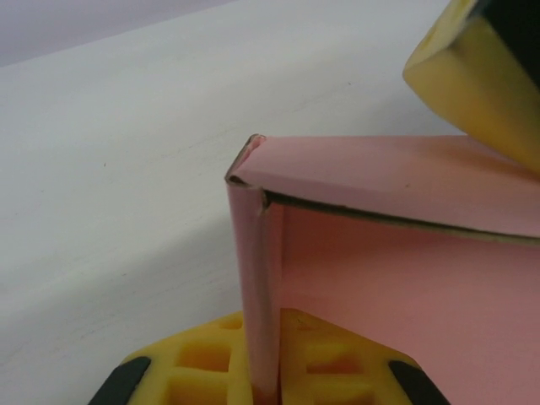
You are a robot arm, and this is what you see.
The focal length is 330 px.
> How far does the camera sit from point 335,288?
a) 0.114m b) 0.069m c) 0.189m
a
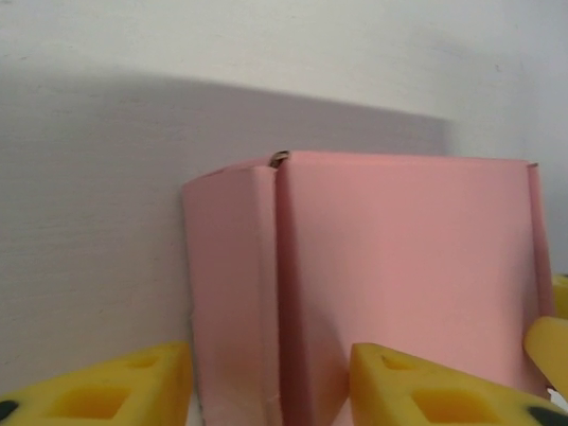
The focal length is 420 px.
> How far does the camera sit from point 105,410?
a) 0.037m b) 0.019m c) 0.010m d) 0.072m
d
